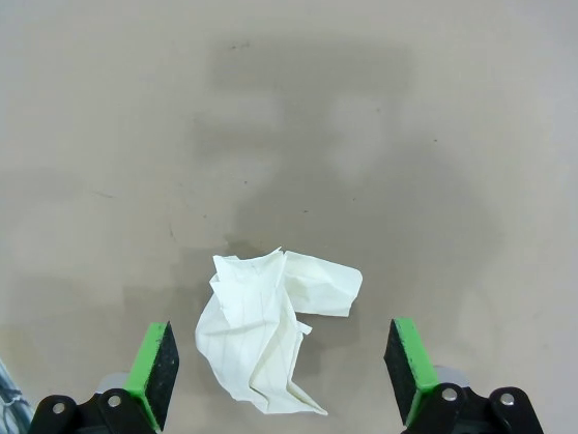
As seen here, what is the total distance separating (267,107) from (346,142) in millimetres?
33

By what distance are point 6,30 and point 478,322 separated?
0.28m

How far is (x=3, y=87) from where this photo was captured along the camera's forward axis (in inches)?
5.56

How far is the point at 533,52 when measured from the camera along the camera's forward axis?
0.13 meters

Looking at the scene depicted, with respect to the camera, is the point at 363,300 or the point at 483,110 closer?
the point at 483,110

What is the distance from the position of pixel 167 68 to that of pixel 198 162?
0.134 ft

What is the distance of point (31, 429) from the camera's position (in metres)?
0.07

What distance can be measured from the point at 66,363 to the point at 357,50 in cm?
21.6

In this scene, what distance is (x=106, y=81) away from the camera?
5.53 inches

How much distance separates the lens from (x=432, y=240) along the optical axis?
0.497ft

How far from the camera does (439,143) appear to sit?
142mm

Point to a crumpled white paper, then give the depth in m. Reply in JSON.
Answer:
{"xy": [272, 323], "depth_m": 0.128}

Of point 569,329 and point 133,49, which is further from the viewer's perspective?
point 569,329

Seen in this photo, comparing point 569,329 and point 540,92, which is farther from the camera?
point 569,329

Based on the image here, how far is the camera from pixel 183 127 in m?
0.14

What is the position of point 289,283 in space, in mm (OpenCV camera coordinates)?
(0, 26, 148)

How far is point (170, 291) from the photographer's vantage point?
0.530ft

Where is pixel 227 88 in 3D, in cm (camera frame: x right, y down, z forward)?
(-2.4, -5.0, 14.0)
